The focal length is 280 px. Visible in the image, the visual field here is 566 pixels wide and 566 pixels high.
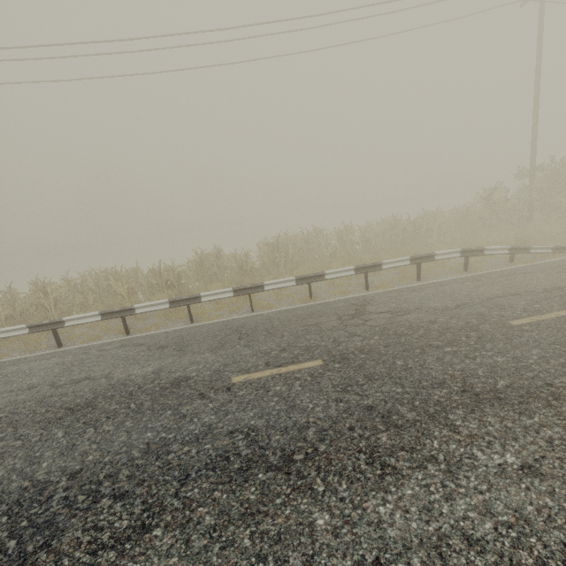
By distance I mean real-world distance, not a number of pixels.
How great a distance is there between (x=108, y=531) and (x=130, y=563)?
1.66ft

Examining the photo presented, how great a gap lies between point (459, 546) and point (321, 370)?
9.71 feet

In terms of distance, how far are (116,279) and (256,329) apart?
812cm

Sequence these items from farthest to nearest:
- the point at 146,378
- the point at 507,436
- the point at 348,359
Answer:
the point at 146,378
the point at 348,359
the point at 507,436

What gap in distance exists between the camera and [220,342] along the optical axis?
7062mm

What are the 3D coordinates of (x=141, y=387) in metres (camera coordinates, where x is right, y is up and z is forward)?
(-2.79, -2.06, 5.55)

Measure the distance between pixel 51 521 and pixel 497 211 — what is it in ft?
68.2

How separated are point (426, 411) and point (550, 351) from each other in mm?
2797

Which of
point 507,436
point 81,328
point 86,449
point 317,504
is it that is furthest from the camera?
point 81,328

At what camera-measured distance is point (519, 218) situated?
16.1m

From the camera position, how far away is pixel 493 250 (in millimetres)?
10258

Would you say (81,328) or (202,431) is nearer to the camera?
(202,431)

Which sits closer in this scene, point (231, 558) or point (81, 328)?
point (231, 558)

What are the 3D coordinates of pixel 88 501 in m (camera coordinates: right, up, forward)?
(-2.33, -2.63, 3.40)

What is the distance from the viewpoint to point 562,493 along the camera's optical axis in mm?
2824

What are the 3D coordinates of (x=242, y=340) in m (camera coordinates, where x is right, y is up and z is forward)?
(-0.99, -1.43, 6.97)

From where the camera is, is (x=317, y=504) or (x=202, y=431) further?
(x=202, y=431)

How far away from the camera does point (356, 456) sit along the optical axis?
3494 mm

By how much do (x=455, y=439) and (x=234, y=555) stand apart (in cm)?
283

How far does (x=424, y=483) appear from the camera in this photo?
3.09m

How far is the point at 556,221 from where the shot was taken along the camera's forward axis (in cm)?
1583

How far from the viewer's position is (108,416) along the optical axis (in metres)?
4.83
